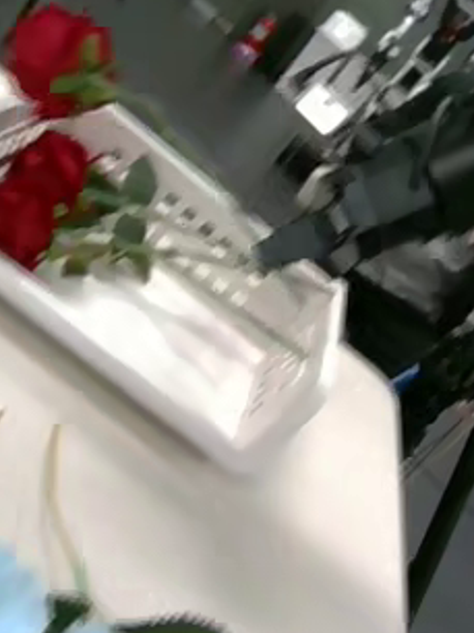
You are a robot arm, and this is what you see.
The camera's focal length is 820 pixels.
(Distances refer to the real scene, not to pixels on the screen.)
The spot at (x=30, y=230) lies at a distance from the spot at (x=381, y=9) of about 202.3 inches.
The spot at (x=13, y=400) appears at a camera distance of 23.6 inches.
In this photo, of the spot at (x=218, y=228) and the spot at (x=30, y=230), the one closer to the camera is the spot at (x=30, y=230).
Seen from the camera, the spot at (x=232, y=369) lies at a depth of 32.5 inches.
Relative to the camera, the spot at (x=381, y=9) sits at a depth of 207.3 inches.
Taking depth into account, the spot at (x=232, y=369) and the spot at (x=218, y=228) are 6.1 inches apart.
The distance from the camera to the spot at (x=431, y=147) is 22.3 inches.
